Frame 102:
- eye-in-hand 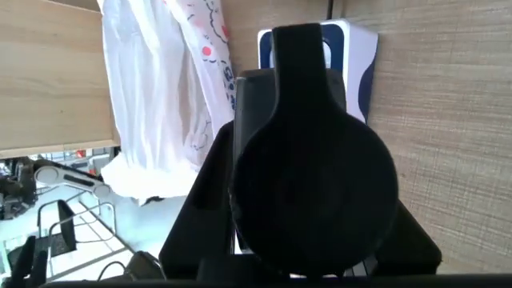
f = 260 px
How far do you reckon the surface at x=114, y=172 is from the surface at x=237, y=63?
0.232 meters

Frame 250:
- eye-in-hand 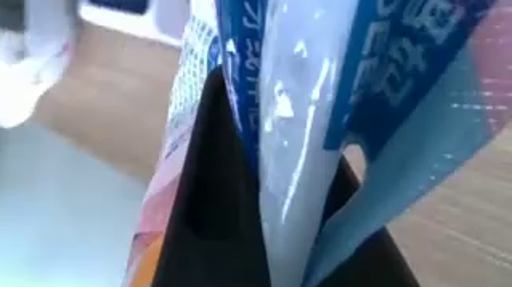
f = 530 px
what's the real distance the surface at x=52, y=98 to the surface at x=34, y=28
0.098 meters

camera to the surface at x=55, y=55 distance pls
0.503 meters

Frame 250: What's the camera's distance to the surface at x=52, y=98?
0.547 meters

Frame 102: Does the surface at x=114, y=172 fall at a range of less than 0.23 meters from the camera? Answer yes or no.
No

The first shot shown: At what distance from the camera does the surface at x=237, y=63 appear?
0.360 meters

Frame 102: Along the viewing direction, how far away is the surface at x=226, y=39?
0.352 meters

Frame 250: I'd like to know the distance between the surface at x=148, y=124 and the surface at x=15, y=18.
0.168 meters

